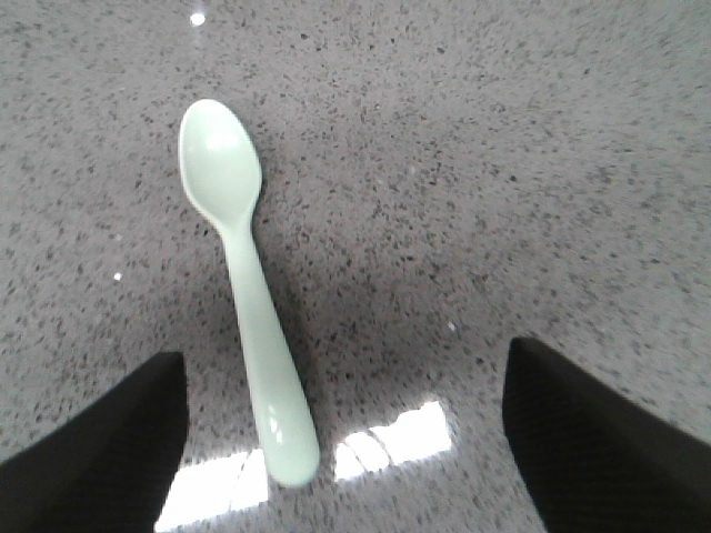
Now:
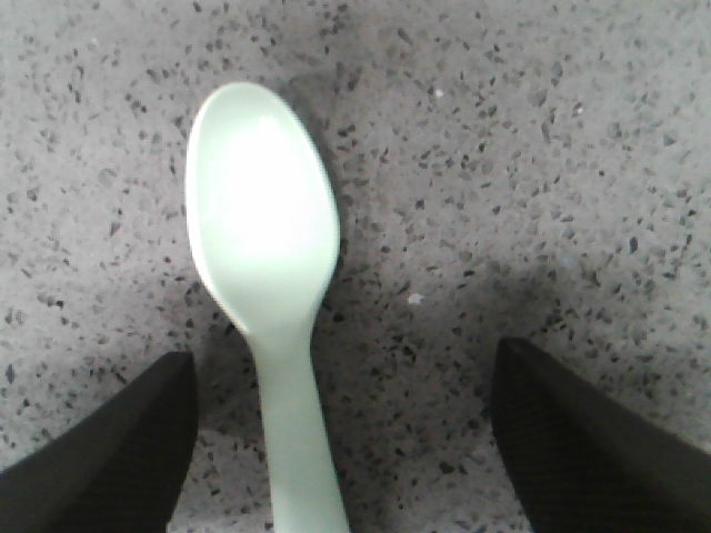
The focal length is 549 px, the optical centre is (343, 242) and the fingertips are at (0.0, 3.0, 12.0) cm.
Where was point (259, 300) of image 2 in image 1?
[218, 202]
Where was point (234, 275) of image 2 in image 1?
[203, 189]
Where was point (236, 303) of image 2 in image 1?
[206, 206]
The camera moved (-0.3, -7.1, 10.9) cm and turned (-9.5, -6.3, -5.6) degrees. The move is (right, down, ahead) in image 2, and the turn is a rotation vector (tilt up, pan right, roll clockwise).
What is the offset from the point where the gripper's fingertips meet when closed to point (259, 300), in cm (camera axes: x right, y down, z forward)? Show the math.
In image 1: (218, 202)
Lens distortion: small
With the camera's turn undone = (218, 202) rotated by (9.5, 6.3, 5.6) degrees = (287, 101)
Disparity in y = 101 - 300 = -199 px
Pixels from centre = 101 - 242 = -141 px
Depth = (focal length * move down - pixels from centre * move ahead) / disparity = (549 * (-7.1) - (-141) * 10.9) / (-199) = (-3897.9 - (-1536.9)) / (-199) = -2361 / (-199) = 11.9 cm
Right of the camera = (x - centre x) * depth / focal length = (259 - 343) * 11.9 / 549 = -1.8 cm
Down from the camera = (y - centre y) * depth / focal length = (300 - 242) * 11.9 / 549 = 1.3 cm
Offset = (right, down, depth) - fingertips = (-1.8, 1.3, 11.9) - (0.0, 3.0, 12.0) = (-1.8, -1.7, -0.1) cm
Between the fingers? maybe
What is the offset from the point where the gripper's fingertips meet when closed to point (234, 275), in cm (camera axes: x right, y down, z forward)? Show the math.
In image 1: (203, 189)
Lens distortion: small
With the camera's turn undone = (203, 189) rotated by (9.5, 6.3, 5.6) degrees = (273, 86)
Disparity in y = 86 - 275 = -189 px
Pixels from centre = 86 - 242 = -156 px
Depth = (focal length * move down - pixels from centre * move ahead) / disparity = (549 * (-7.1) - (-156) * 10.9) / (-189) = (-3897.9 - (-1700.4)) / (-189) = -2197.5 / (-189) = 11.6 cm
Right of the camera = (x - centre x) * depth / focal length = (234 - 343) * 11.6 / 549 = -2.3 cm
Down from the camera = (y - centre y) * depth / focal length = (275 - 242) * 11.6 / 549 = 0.7 cm
Offset = (right, down, depth) - fingertips = (-2.3, 0.7, 11.6) - (0.0, 3.0, 12.0) = (-2.3, -2.3, -0.4) cm
Between the fingers? no
